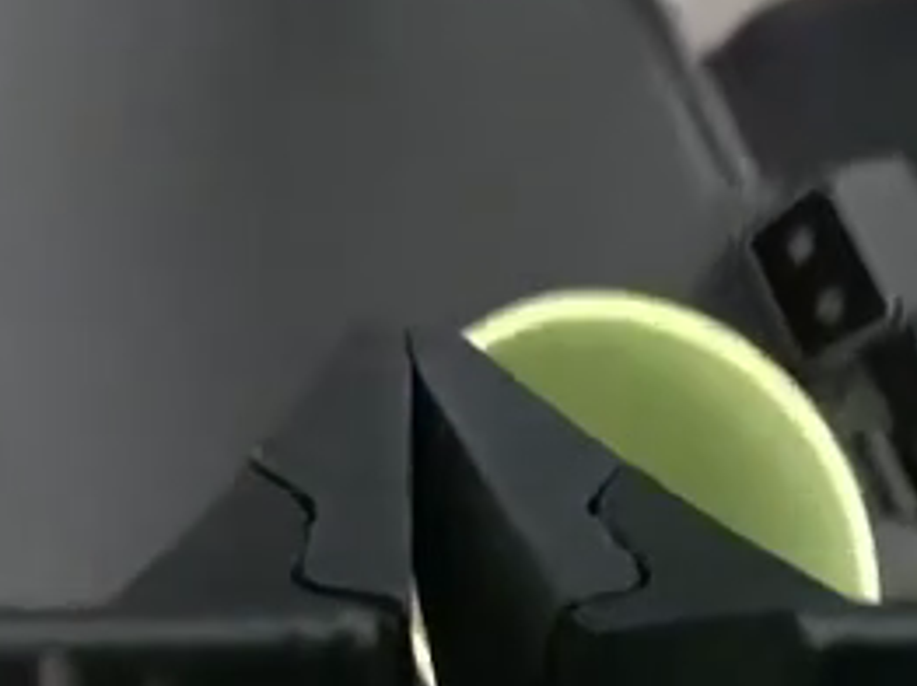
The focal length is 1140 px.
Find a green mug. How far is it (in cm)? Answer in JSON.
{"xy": [635, 365], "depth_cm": 21.6}
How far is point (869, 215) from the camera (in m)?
0.304
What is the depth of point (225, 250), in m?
0.328
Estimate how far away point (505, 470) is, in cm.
7.3
